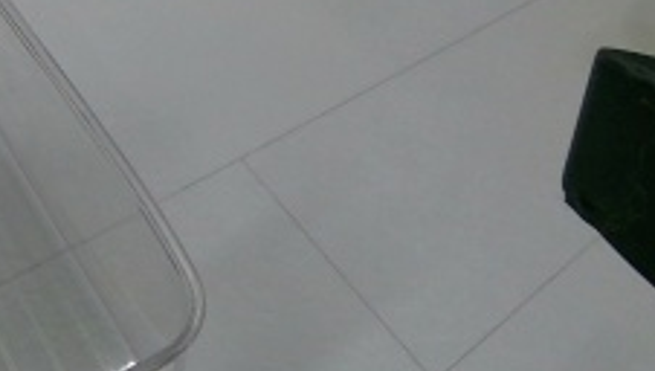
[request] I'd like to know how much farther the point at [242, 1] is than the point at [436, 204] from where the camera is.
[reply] approximately 3.8 cm
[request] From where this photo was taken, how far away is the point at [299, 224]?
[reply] approximately 20.7 cm
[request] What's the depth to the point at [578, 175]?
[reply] approximately 9.5 cm
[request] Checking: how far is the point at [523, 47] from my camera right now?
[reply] approximately 28.5 cm
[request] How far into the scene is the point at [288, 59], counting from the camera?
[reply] approximately 24.9 cm
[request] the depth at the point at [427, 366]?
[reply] approximately 19.2 cm
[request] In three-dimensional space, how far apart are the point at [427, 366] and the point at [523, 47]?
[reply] approximately 15.6 cm
